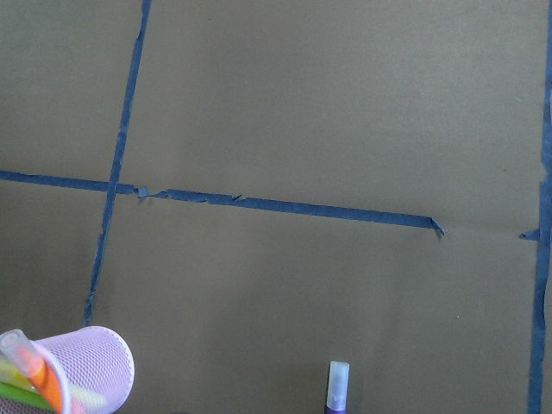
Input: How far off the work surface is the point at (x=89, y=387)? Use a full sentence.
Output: Relative to the work surface, the height of the point at (x=89, y=387) is 62 mm.
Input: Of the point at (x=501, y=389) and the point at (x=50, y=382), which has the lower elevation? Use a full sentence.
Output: The one that's lower is the point at (x=501, y=389).
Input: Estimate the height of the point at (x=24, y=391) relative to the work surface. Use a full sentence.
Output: Relative to the work surface, the height of the point at (x=24, y=391) is 95 mm.
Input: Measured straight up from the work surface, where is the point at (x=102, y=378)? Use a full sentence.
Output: The point at (x=102, y=378) is 45 mm above the work surface.
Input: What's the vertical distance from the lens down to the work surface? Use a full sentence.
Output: The camera is 363 mm above the work surface.
